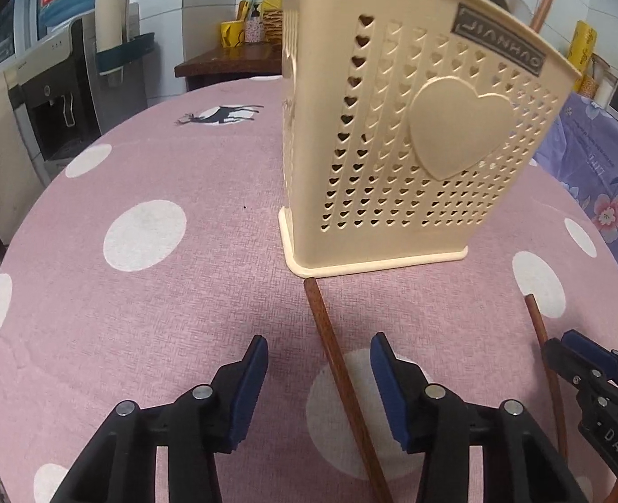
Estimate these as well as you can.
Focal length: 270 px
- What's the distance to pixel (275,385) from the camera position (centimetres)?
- Its depth is about 11.7 centimetres.
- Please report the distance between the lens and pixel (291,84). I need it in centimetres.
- I'd estimate 8.8 centimetres.
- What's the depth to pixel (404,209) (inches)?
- Somewhere near 5.1 inches.
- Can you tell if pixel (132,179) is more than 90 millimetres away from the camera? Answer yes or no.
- yes
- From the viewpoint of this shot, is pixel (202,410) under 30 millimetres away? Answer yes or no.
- no
